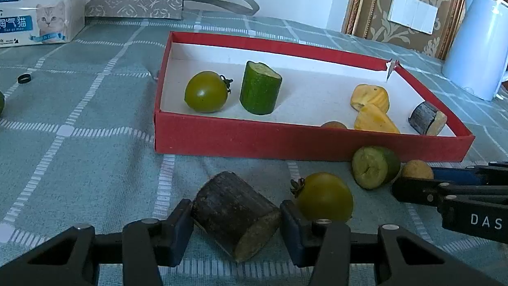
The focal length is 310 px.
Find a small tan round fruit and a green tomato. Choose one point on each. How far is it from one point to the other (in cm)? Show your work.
Small tan round fruit: at (415, 168), depth ≈ 20.4 cm
Green tomato: at (206, 92), depth ≈ 24.5 cm
Gap across the image ≈ 17.1 cm
Depth gap = 24.5 - 20.4 = 4.1 cm
Straight-line distance = √(gap across the image² + depth gap²) = √(17.1² + 4.1²) = 17.6 cm
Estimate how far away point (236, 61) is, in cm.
36.7
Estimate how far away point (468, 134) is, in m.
0.265
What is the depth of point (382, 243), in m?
0.083
